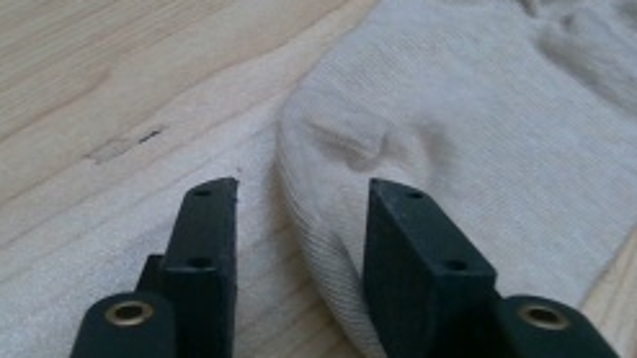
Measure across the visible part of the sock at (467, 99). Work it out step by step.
True span: about 8.2 cm
Endpoints: (371, 10), (620, 241)
Apparent span = sqrt((620 - 371)^2 + (241 - 10)^2) = 340 px
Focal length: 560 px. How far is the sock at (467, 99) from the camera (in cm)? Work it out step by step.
Distance from the camera = focal length * true span / apparent span = 560 * 8.2 / 340 = 13.5 cm
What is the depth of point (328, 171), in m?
0.105
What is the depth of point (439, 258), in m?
0.071
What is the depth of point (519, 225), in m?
0.114
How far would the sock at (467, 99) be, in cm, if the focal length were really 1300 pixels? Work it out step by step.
Distance from the camera = focal length * true span / apparent span = 1300 * 8.2 / 340 = 31.4 cm
